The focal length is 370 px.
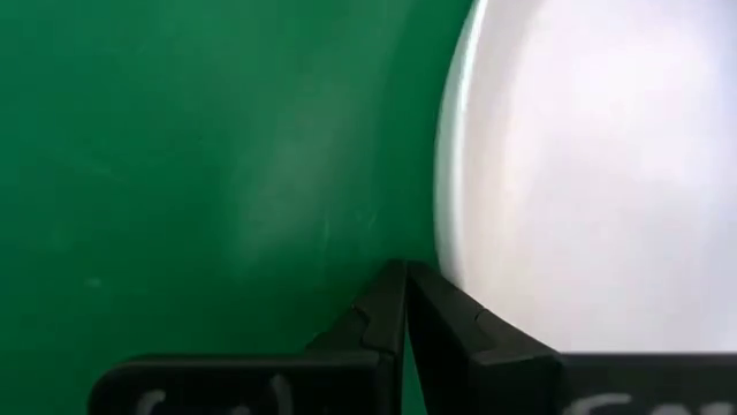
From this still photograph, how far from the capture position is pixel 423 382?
8.5cm

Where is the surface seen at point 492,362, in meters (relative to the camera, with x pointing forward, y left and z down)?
(0.050, -0.016, 0.020)

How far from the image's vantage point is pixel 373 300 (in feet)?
0.255

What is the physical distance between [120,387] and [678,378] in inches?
2.09

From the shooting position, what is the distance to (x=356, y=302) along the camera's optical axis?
0.077 metres

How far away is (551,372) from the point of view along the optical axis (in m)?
0.036

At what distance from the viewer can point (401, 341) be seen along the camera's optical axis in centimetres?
6.8

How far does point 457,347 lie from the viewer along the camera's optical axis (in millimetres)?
61

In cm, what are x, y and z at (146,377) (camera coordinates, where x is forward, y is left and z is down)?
(3.5, 2.1, 1.6)

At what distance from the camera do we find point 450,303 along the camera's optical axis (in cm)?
7.6

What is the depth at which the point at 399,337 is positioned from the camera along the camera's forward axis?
0.065 metres

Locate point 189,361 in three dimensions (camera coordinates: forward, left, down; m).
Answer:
(0.035, 0.017, 0.014)

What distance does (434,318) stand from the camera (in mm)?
74

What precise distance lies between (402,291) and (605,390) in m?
0.050
